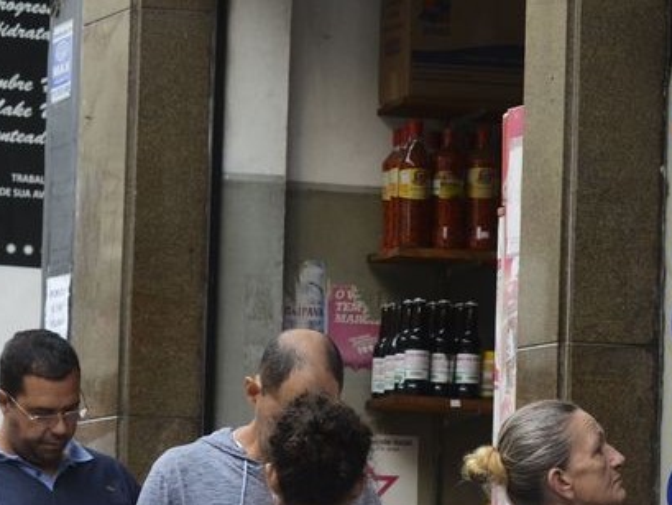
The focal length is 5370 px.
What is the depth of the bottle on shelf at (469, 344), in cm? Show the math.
Endpoints: (467, 302), (467, 397)
Actual size ≈ 33.2 cm
Size in the image = 397 - 302 = 95 px
Distance from the camera = focal length × actual size / size in the image = 5370 × 33.2 / 95 = 1876.7 cm
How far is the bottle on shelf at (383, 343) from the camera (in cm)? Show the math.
Endpoints: (389, 302), (380, 395)
Actual size ≈ 32.7 cm
Size in the image = √((389 - 380)² + (395 - 302)²) = 93 px
Distance from the camera = focal length × actual size / size in the image = 5370 × 32.7 / 93 = 1888.2 cm
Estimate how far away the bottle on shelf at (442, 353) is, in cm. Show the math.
Endpoints: (444, 300), (439, 395)
Actual size ≈ 33.1 cm
Size in the image = √((444 - 439)² + (395 - 300)²) = 95 px
Distance from the camera = focal length × actual size / size in the image = 5370 × 33.1 / 95 = 1871.0 cm
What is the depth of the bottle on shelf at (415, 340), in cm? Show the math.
Endpoints: (413, 300), (413, 394)
Actual size ≈ 32.3 cm
Size in the image = 394 - 300 = 94 px
Distance from the camera = focal length × actual size / size in the image = 5370 × 32.3 / 94 = 1845.2 cm
